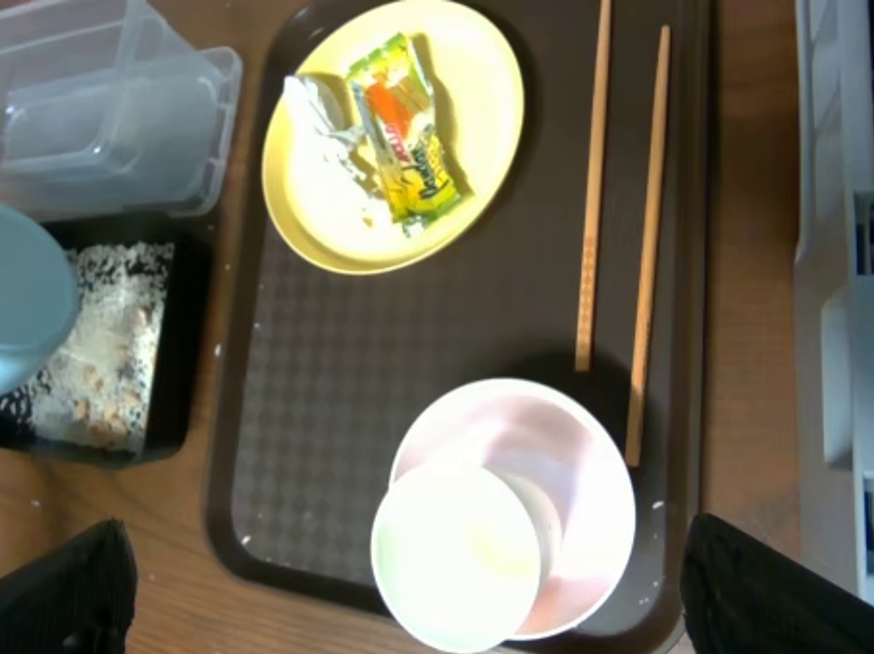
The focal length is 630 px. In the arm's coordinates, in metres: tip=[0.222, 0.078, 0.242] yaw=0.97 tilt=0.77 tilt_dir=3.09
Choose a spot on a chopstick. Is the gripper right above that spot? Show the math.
Chopstick: pixel (663, 47)
Spot straight below the gripper: (611, 510)
Error right in the picture ≈ 0.039 m
Error up in the picture ≈ 0.242 m
Picture right, in the arm's axes = (cos(yaw), sin(yaw)) = (cos(0.97), sin(0.97)) = (0.565, 0.825)
Picture up, in the arm's axes = (-sin(yaw), cos(yaw)) = (-0.825, 0.565)
Move = error right × picture right + error up × picture up = 0.039 × (0.565, 0.825) + 0.242 × (-0.825, 0.565) = (-0.178, 0.169) m
Target = tip + move = (0.222, 0.078) + (-0.178, 0.169) = (0.044, 0.247) m
Length of the move = √((-0.178)² + 0.169²) = 0.245 m
Lined up (within 0.02 m)? 0.245 ≥ 0.02, so no
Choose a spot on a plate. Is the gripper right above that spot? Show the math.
Plate: pixel (466, 56)
Spot straight below the gripper: (611, 510)
Error right in the picture ≈ -0.071 m
Error up in the picture ≈ 0.269 m
Picture right, in the arm's axes = (cos(yaw), sin(yaw)) = (cos(0.97), sin(0.97)) = (0.565, 0.825)
Picture up, in the arm's axes = (-sin(yaw), cos(yaw)) = (-0.825, 0.565)
Move = error right × picture right + error up × picture up = -0.071 × (0.565, 0.825) + 0.269 × (-0.825, 0.565) = (-0.262, 0.093) m
Target = tip + move = (0.222, 0.078) + (-0.262, 0.093) = (-0.040, 0.171) m
Length of the move = √((-0.262)² + 0.093²) = 0.278 m
Lined up (within 0.02 m)? 0.278 ≥ 0.02, so no
